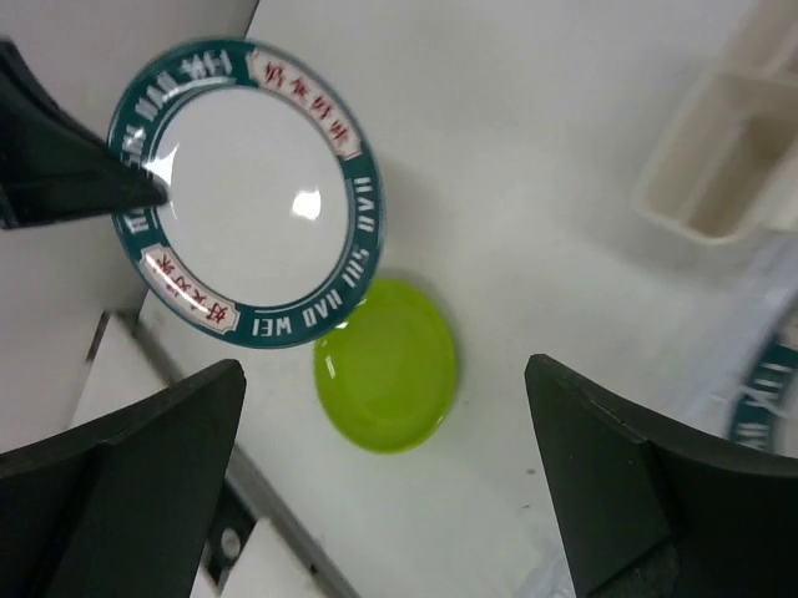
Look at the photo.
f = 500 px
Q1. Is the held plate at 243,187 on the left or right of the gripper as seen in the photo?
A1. Going by the photo, left.

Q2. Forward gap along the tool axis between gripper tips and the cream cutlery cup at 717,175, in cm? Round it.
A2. Still 18 centimeters.

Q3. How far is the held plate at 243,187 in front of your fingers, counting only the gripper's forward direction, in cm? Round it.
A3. Roughly 17 centimeters ahead of the tips.

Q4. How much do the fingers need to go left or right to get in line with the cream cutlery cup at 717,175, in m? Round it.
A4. From here, 0.20 meters to the right.

